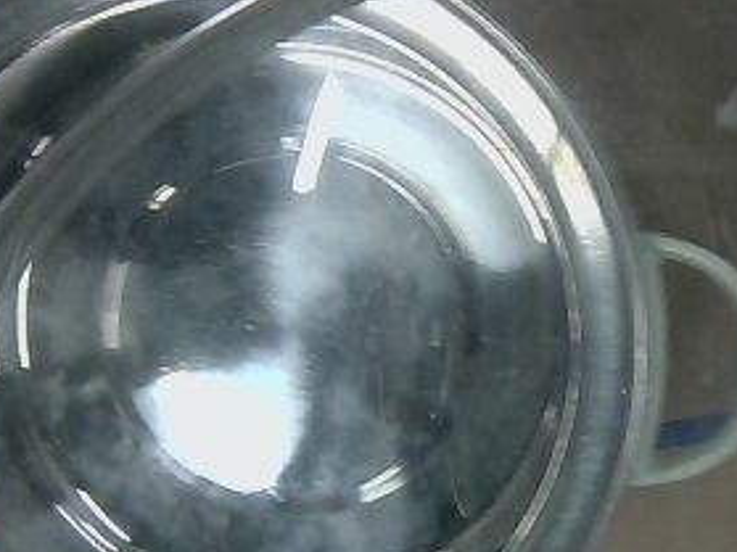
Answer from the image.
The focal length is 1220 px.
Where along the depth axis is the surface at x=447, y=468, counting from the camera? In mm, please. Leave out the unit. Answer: 343
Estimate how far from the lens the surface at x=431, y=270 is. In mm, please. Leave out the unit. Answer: 341
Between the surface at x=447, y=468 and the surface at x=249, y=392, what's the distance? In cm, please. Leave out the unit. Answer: 6.0
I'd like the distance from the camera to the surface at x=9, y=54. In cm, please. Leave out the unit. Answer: 34.3
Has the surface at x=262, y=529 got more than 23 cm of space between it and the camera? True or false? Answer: true
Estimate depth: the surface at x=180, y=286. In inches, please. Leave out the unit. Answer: 13.9
